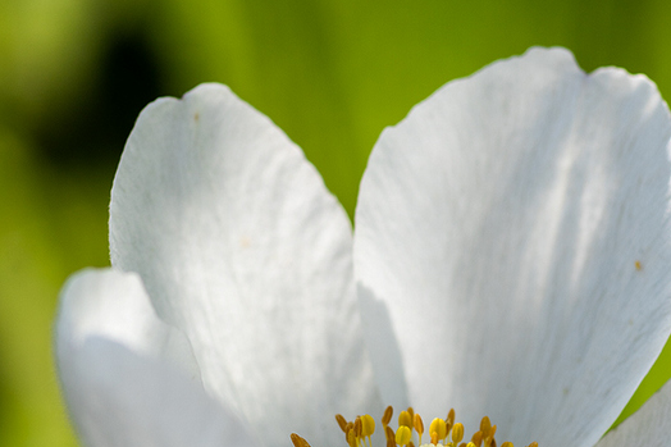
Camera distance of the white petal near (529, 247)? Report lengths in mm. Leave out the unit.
136

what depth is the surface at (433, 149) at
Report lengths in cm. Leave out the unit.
13.5

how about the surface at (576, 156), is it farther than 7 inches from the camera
no

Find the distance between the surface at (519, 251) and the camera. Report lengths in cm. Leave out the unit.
13.6

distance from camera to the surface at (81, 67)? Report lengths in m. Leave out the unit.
0.177

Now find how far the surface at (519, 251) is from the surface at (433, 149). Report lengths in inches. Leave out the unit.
0.4

